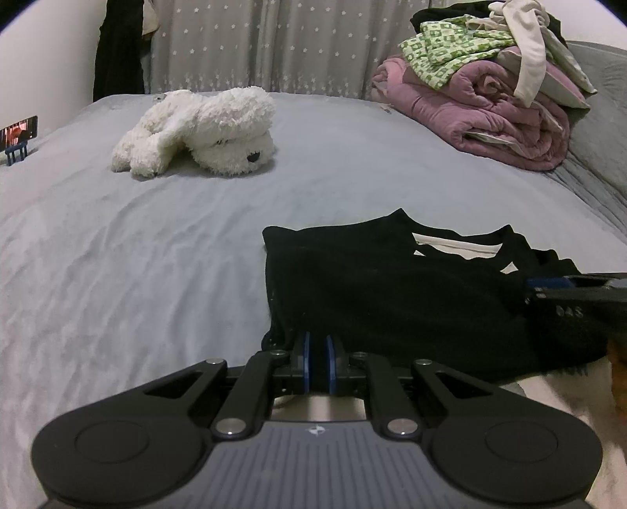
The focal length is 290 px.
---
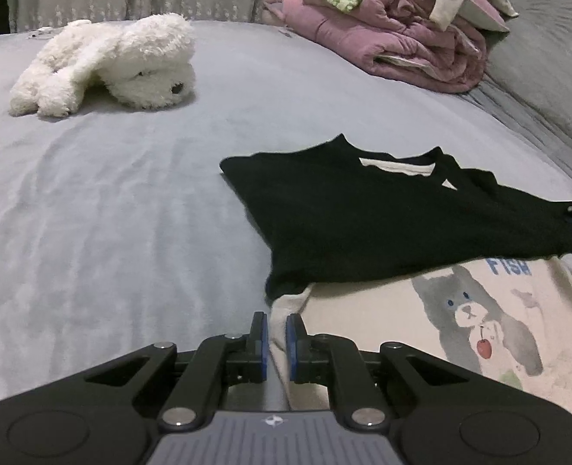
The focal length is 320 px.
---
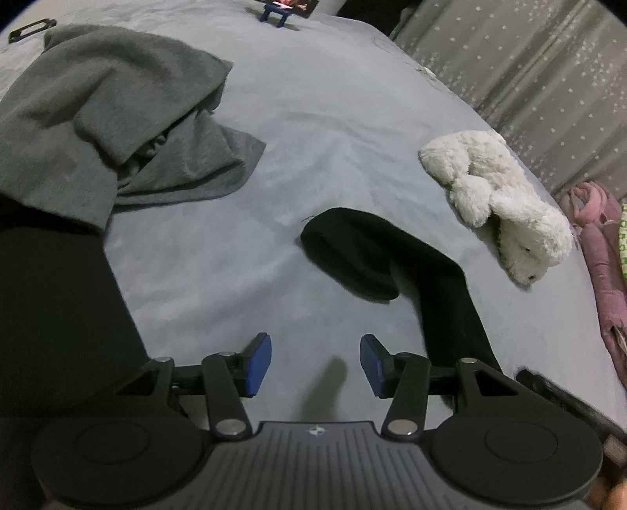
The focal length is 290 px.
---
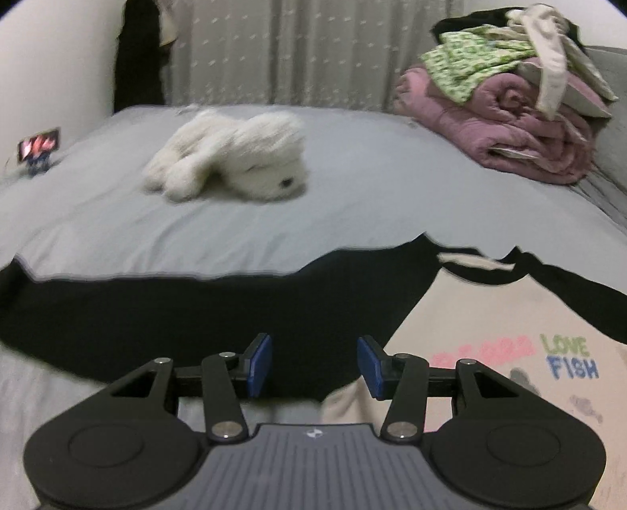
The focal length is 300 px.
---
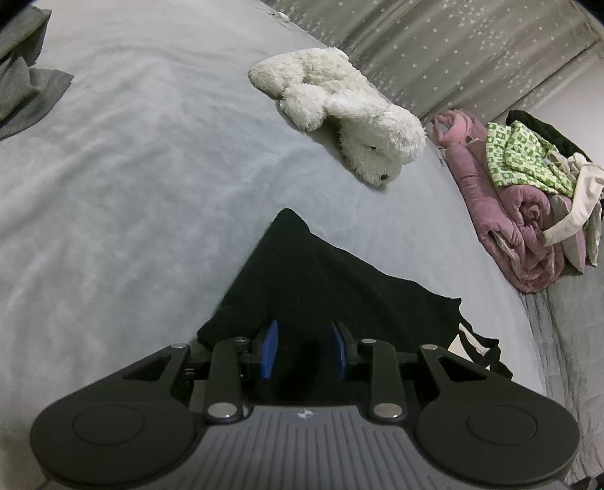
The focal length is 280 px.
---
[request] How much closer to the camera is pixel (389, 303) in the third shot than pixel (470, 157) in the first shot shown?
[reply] 0.427 metres
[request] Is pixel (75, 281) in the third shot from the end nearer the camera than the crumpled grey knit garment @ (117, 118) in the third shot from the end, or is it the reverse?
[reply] pixel (75, 281) in the third shot from the end
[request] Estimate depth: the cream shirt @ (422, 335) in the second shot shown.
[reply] around 0.187 metres
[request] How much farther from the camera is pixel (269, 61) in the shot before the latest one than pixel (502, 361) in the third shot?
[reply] 1.602 metres
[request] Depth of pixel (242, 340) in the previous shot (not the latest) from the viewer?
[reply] around 0.201 metres
